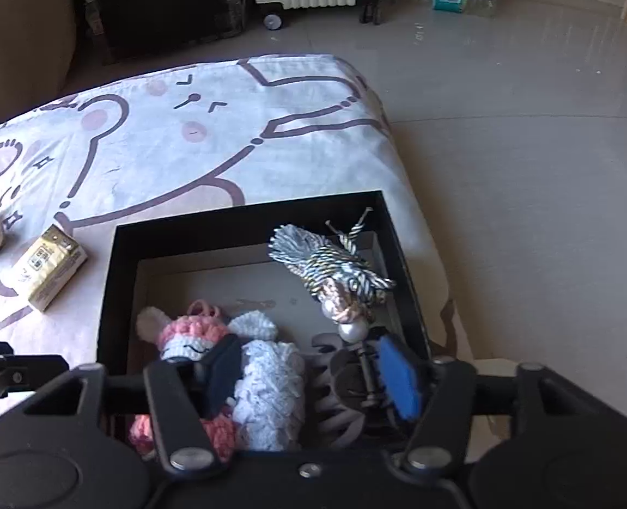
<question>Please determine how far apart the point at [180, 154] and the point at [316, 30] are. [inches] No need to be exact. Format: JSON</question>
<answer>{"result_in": 30}</answer>
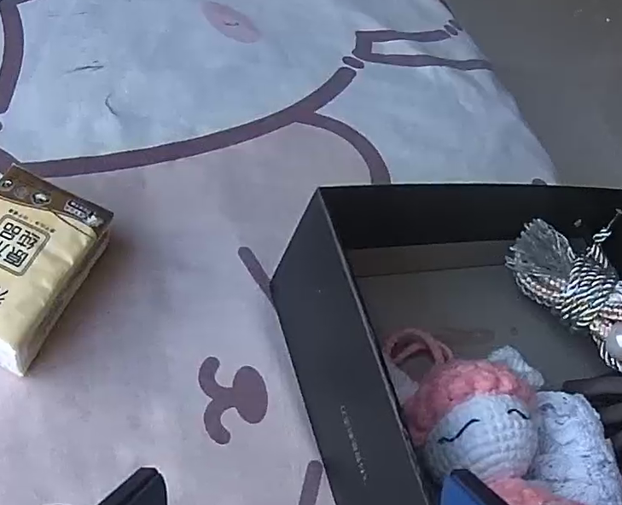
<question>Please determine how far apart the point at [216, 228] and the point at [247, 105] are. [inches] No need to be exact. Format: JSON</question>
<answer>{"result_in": 4}</answer>
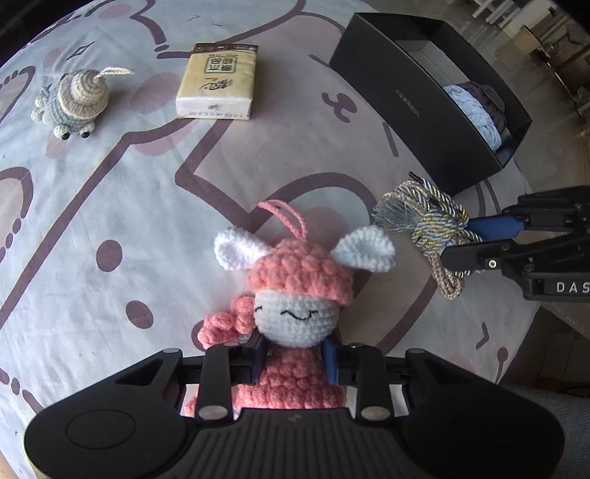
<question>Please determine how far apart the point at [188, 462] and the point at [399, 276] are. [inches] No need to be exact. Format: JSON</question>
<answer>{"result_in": 7}</answer>
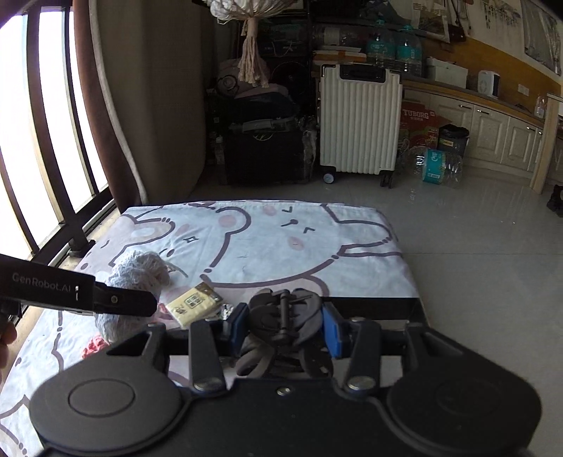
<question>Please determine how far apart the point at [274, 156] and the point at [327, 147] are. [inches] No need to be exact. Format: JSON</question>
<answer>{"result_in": 9}</answer>
